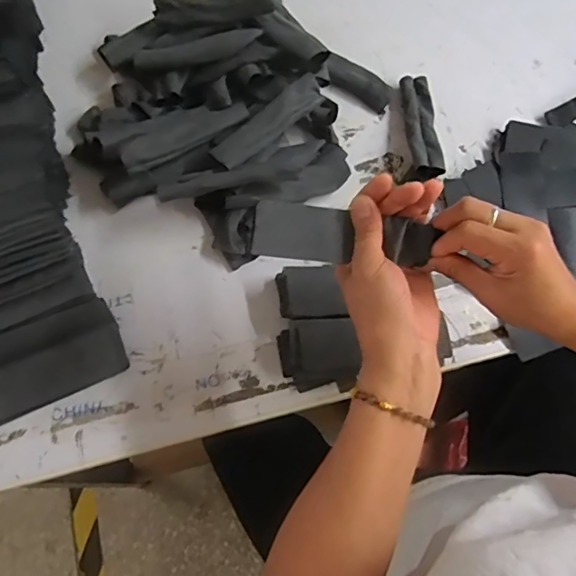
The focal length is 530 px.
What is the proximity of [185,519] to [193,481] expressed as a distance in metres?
0.09

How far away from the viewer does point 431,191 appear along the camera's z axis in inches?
15.09

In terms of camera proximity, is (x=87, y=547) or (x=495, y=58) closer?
(x=495, y=58)

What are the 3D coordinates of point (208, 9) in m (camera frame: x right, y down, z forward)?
(-0.093, -0.325, 0.614)

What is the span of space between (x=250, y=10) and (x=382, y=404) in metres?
0.48

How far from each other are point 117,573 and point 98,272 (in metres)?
0.90

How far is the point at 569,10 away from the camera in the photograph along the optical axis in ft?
2.39

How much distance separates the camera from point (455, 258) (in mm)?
394

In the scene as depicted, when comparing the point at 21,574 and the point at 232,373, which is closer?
the point at 232,373

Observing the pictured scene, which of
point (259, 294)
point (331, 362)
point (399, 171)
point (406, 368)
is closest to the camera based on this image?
point (406, 368)

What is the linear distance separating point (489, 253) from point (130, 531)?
1121mm

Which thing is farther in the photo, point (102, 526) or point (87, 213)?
point (102, 526)

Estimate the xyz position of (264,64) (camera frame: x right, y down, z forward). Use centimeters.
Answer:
(-2.7, -26.3, 61.9)

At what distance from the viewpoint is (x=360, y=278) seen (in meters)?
0.38

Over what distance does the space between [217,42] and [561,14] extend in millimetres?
477

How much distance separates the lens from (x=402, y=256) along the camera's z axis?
401 mm

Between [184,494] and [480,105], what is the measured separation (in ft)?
3.38

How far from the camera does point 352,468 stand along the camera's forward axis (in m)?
0.37

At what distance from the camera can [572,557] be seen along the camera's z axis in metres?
0.28

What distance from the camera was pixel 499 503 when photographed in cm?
39.2

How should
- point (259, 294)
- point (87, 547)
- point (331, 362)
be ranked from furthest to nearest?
1. point (87, 547)
2. point (259, 294)
3. point (331, 362)

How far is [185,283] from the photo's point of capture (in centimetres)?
57.5

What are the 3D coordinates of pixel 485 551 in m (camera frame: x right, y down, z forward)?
(0.106, 0.142, 0.283)
